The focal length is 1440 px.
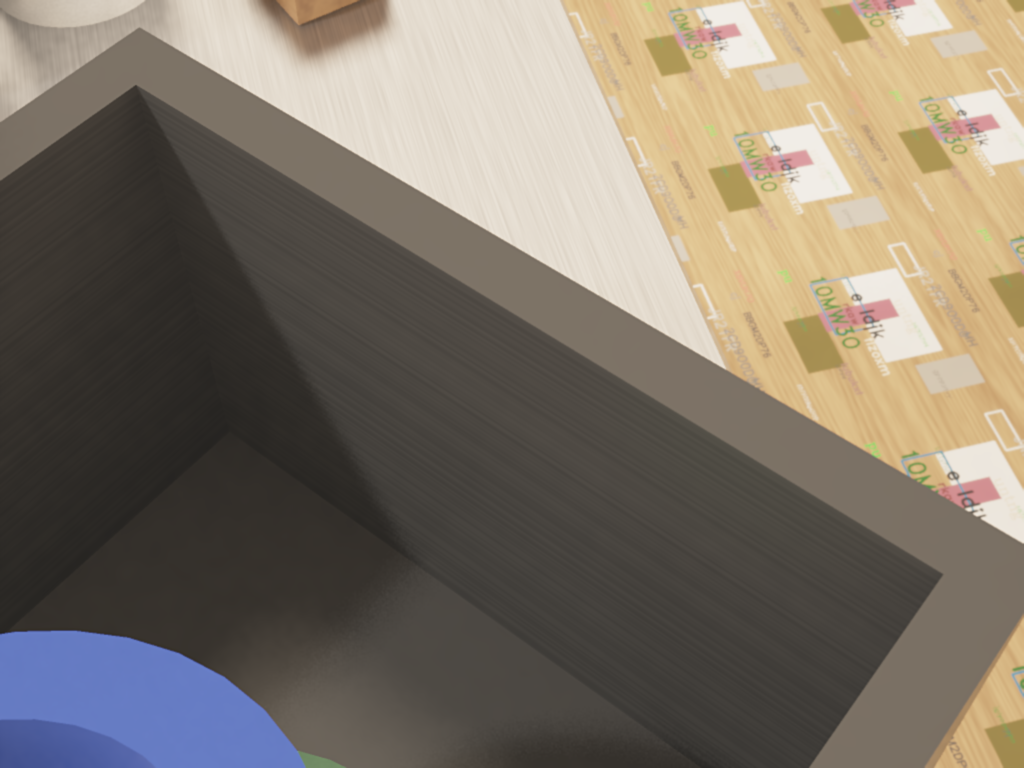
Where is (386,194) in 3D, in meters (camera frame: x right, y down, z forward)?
(-0.023, -0.035, 0.263)

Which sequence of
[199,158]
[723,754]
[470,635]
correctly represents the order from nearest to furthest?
[199,158], [723,754], [470,635]

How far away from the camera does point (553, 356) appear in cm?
24.6

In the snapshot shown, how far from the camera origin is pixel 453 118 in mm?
450

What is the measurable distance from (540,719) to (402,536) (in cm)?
5.4

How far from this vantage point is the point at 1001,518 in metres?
1.391

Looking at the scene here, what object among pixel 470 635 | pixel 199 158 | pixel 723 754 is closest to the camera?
pixel 199 158

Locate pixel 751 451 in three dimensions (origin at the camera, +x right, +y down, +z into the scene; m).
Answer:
(0.038, 0.011, 0.228)

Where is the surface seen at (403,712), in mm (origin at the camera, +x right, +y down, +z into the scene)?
(-25, 74, 327)

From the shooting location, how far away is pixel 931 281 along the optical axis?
1.575m

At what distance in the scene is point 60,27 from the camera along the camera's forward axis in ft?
1.564

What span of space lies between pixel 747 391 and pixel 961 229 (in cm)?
147.3

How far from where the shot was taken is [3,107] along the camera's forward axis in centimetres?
45.3

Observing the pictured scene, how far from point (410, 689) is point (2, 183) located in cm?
14.4

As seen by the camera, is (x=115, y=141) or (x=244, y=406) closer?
(x=115, y=141)

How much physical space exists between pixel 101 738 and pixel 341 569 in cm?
13.3

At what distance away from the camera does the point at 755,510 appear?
9.32 inches

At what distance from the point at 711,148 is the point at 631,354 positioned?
150.1cm

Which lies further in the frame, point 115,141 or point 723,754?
point 723,754

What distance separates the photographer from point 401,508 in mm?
333

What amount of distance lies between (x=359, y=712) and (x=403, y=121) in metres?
0.199

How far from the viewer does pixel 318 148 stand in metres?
0.270
